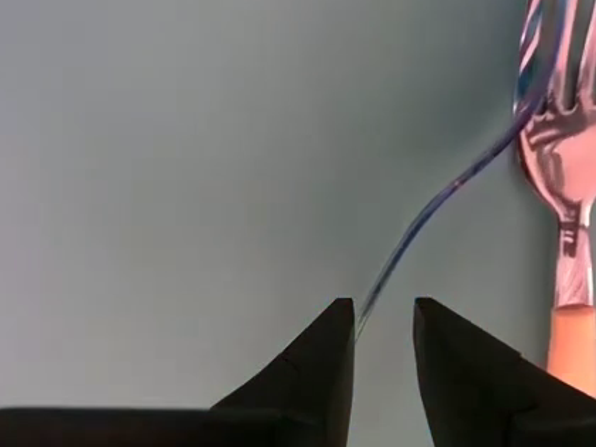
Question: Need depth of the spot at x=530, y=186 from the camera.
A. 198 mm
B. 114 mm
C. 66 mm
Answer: B

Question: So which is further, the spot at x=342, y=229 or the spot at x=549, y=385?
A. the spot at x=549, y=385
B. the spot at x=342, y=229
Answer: B

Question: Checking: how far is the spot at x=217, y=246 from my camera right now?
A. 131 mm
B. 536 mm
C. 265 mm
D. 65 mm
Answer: A

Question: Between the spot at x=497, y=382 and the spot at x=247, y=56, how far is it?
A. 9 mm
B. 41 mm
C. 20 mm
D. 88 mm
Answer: D

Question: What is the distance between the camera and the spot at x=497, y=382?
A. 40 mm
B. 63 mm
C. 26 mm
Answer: B

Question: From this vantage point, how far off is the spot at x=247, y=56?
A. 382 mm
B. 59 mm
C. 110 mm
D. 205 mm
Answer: C

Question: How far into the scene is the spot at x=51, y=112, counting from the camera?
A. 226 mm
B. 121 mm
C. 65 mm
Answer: B

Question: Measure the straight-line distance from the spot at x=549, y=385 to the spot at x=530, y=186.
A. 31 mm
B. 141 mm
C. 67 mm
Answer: C

